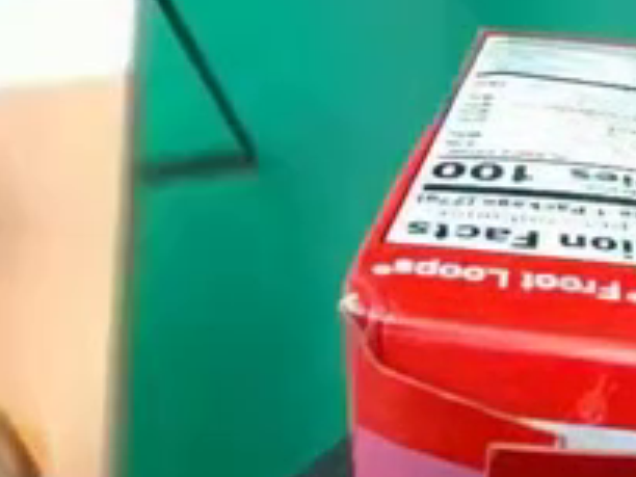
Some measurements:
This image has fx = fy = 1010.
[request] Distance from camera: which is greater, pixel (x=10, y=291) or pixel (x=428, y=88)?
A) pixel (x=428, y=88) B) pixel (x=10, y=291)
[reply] A
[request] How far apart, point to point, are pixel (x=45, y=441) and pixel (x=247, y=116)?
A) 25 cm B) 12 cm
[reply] A
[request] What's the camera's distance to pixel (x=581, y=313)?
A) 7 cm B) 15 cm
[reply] A
